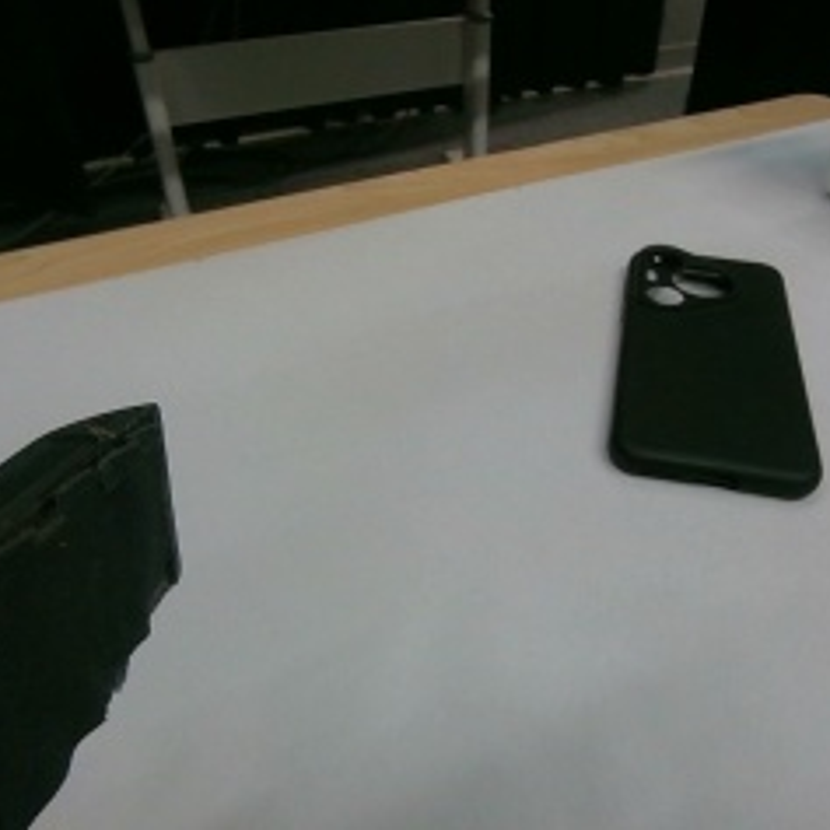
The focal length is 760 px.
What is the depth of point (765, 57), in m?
1.443
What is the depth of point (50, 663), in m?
0.066
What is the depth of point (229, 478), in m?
0.275
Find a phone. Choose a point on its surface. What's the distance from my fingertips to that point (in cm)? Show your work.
Where the fingertips would meet: at (541, 461), depth ≈ 11.4 cm
Phone: at (709, 418), depth ≈ 29.5 cm
Forward = object depth - fingertip depth = 29.5 - 11.4 = 18.1 cm
Right of the fingertips ≈ 8.1 cm
Down from the fingertips ≈ -0.5 cm
Distance = sqrt(forward^2 + right^2 + down^2) = sqrt(18.1^2 + 8.1^2 + (-0.5)^2) = 19.8 cm
